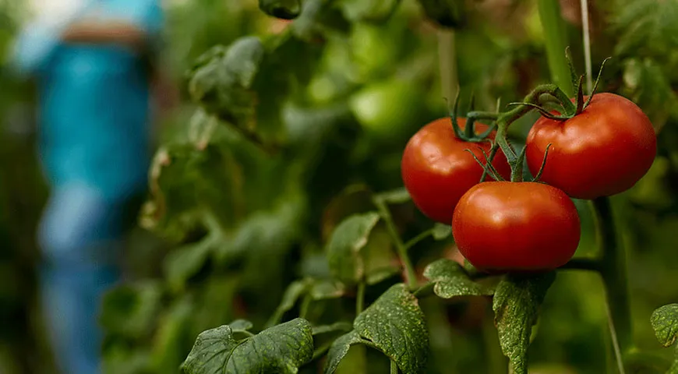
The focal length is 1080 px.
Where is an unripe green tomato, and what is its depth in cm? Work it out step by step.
Position in the image: (389, 109)
Edge pixels: (351, 108), (423, 109)
Span in the image = √((423 - 351)² + (109 - 108)²) = 72 px
Physical span ≈ 6.6 cm
Distance from the camera = focal length · physical span / span in the image = 1080 · 6.6 / 72 = 99.0 cm
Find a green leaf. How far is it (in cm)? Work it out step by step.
Position in the image: (228, 79)
Edge pixels: (217, 115), (242, 37)
Span in the image = √((242 - 217)² + (115 - 37)²) = 82 px
Physical span ≈ 5.9 cm
Distance from the camera = focal length · physical span / span in the image = 1080 · 5.9 / 82 = 77.7 cm
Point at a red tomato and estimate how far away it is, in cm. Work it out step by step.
Position in the image: (595, 149)
Edge pixels: (527, 163), (655, 136)
Span in the image = √((655 - 527)² + (163 - 136)²) = 131 px
Physical span ≈ 7.3 cm
Distance from the camera = focal length · physical span / span in the image = 1080 · 7.3 / 131 = 60.2 cm
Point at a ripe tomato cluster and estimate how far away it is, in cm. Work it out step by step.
Position in the image: (527, 205)
Edge pixels: (422, 212), (656, 144)
Span in the image = √((656 - 422)² + (212 - 144)²) = 244 px
Physical span ≈ 13.6 cm
Distance from the camera = focal length · physical span / span in the image = 1080 · 13.6 / 244 = 60.2 cm
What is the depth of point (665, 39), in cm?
77.8
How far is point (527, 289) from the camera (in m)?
0.626
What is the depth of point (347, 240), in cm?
75.9
